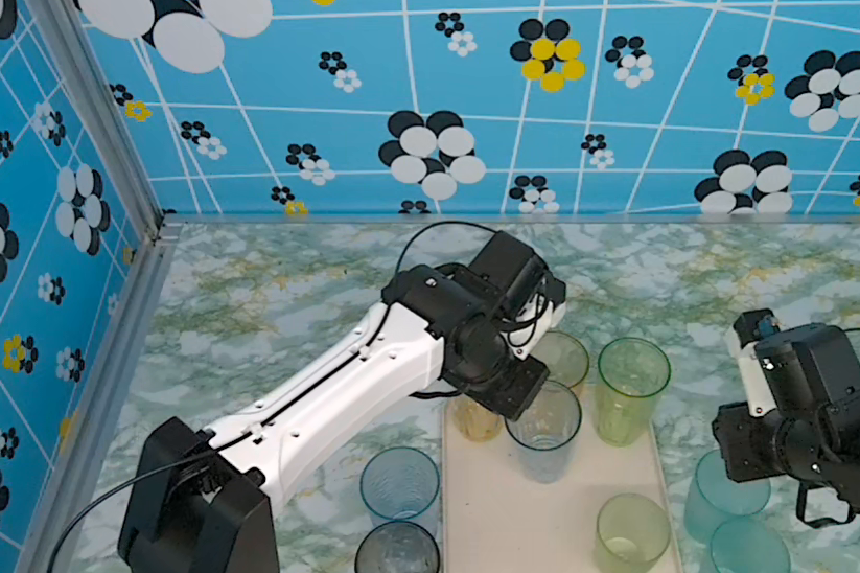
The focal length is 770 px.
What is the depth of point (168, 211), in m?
1.267
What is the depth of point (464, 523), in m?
0.920
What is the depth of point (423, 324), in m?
0.579
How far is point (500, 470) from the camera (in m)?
0.953
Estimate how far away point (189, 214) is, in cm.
126.1
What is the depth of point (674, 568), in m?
0.870
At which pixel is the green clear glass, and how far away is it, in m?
(651, 369), 0.907 m
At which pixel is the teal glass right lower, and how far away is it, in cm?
(739, 572), 86.6 cm
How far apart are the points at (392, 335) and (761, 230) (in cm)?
84.0
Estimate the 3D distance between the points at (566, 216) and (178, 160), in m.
0.622
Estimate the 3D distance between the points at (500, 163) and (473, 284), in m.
0.568
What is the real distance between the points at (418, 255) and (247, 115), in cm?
32.6
